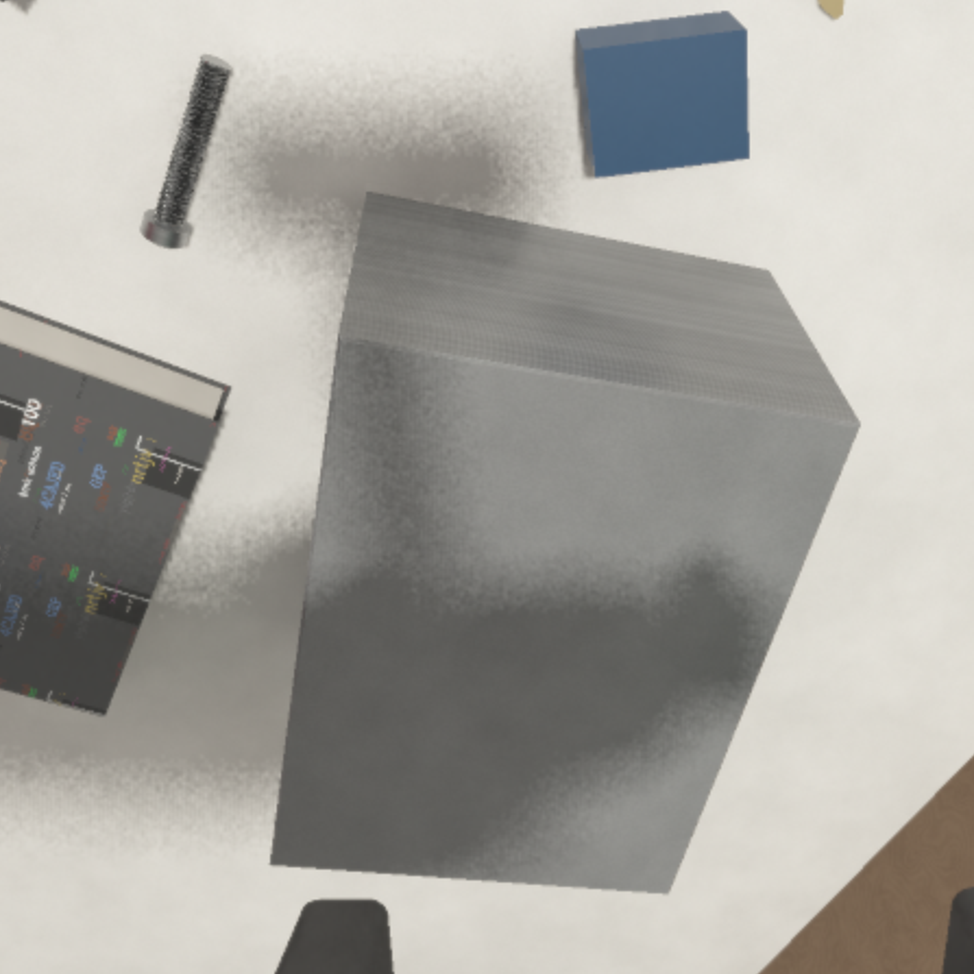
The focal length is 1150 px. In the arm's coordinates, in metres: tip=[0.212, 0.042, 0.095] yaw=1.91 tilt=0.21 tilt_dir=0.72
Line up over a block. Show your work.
Block: at (665, 92)
Spot straight below the gripper: (567, 376)
Error right in the picture: about 0.032 m
Error up in the picture: about 0.042 m
Picture right, in the arm's axes = (cos(yaw), sin(yaw)) = (cos(1.91), sin(1.91)) = (-0.333, 0.943)
Picture up, in the arm's axes = (-sin(yaw), cos(yaw)) = (-0.943, -0.333)
Move = error right * picture right + error up * picture up = 0.032 * (-0.333, 0.943) + 0.042 * (-0.943, -0.333) = (-0.050, 0.016) m
Goal = tip + move = (0.212, 0.042) + (-0.050, 0.016) = (0.162, 0.058) m
Distance to move = sqrt((-0.050)^2 + 0.016^2) = 0.052 m
Lined up already (within 0.02 m)? 0.052 >= 0.02, so no
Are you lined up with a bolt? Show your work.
Bolt: at (186, 157)
Spot straight below the gripper: (567, 376)
Error right in the picture: about -0.092 m
Error up in the picture: about 0.026 m
Picture right, in the arm's axes = (cos(yaw), sin(yaw)) = (cos(1.91), sin(1.91)) = (-0.333, 0.943)
Picture up, in the arm's axes = (-sin(yaw), cos(yaw)) = (-0.943, -0.333)
Move = error right * picture right + error up * picture up = -0.092 * (-0.333, 0.943) + 0.026 * (-0.943, -0.333) = (0.006, -0.095) m
Goal = tip + move = (0.212, 0.042) + (0.006, -0.095) = (0.218, -0.053) m
Distance to move = sqrt(0.006^2 + (-0.095)^2) = 0.095 m
Lined up (within 0.02 m)? 0.095 >= 0.02, so no
